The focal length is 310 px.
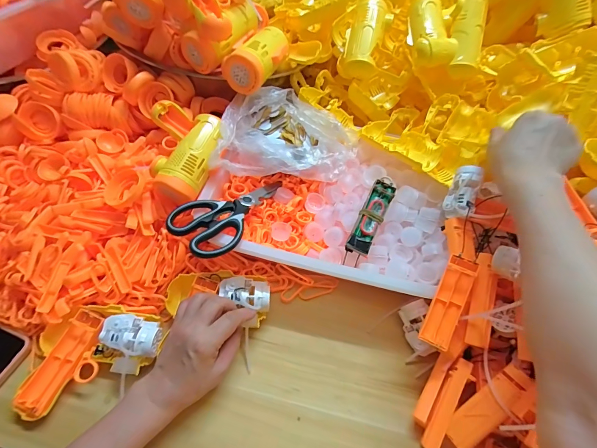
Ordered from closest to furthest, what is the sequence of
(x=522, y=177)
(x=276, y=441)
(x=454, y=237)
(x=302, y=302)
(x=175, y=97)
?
(x=522, y=177), (x=276, y=441), (x=454, y=237), (x=302, y=302), (x=175, y=97)

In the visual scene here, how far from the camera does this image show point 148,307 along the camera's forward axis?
0.409 m

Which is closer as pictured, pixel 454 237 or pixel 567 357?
pixel 567 357

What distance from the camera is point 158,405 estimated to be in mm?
311

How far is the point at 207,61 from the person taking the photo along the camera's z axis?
460 millimetres

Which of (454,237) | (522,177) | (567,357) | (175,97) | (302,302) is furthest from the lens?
(175,97)

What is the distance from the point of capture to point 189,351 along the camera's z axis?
1.061ft

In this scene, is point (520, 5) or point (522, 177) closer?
point (522, 177)

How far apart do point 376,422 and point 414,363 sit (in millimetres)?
93

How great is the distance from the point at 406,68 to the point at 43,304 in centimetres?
63.3

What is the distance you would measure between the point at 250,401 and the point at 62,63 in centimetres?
56.0

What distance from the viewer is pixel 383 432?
0.361 m

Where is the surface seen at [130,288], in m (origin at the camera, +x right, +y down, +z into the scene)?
(-0.219, 0.084, 0.398)

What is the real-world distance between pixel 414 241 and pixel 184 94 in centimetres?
43.3

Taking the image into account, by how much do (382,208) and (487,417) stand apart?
0.264 meters

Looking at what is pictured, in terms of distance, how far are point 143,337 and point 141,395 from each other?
0.213ft

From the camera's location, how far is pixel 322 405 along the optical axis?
1.225 ft

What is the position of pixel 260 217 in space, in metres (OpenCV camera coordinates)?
(-0.058, -0.010, 0.458)

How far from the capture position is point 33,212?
417 mm

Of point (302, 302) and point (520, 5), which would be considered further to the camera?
point (520, 5)

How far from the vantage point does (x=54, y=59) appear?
0.468 metres

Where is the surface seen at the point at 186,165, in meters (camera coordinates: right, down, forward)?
(-0.151, -0.079, 0.410)

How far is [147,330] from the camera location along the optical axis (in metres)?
0.367
